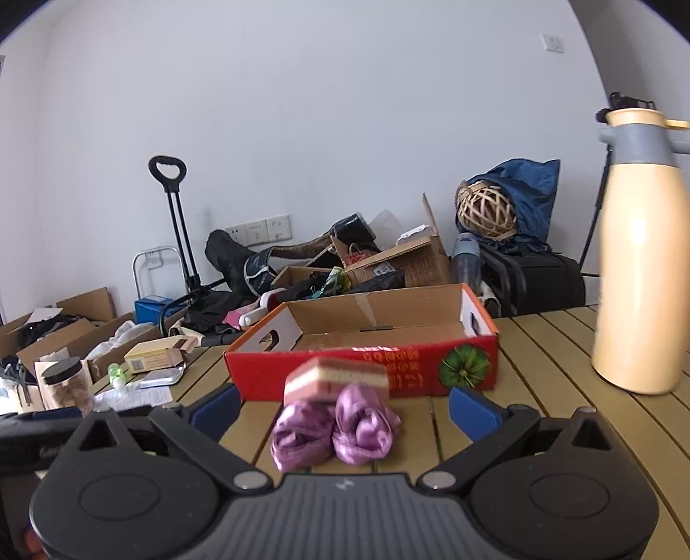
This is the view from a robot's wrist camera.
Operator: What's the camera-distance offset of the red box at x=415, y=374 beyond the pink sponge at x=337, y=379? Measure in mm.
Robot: 84mm.
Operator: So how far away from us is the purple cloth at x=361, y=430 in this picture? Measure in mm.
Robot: 254mm.
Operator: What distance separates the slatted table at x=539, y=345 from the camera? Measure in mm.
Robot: 417mm.
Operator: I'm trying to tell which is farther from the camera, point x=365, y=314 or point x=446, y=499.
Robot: Point x=365, y=314.
